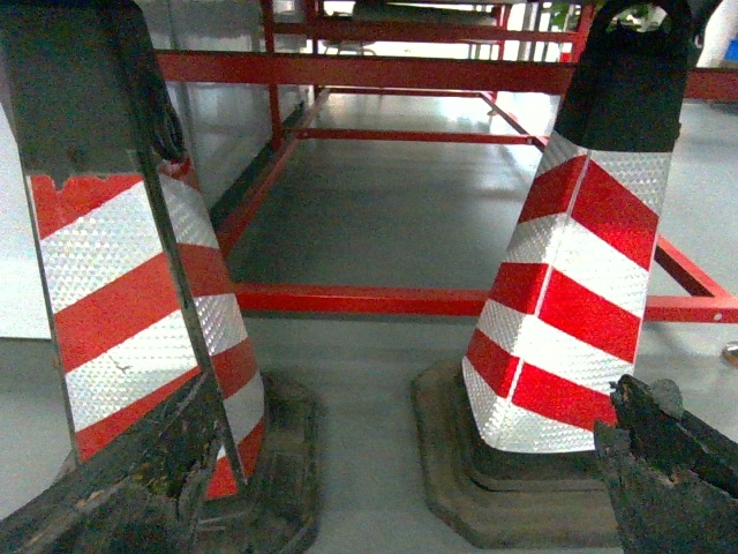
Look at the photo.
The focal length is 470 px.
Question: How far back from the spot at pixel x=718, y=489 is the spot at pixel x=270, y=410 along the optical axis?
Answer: 65.5 cm.

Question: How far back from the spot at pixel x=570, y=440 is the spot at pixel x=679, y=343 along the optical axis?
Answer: 38.8 cm.

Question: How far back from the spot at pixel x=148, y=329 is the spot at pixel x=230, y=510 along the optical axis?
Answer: 12.3 cm.

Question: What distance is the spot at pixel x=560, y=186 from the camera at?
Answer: 51.2 cm.

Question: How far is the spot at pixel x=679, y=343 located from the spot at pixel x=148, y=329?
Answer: 104.6 cm.

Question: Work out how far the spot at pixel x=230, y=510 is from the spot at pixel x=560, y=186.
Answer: 55.0 cm.

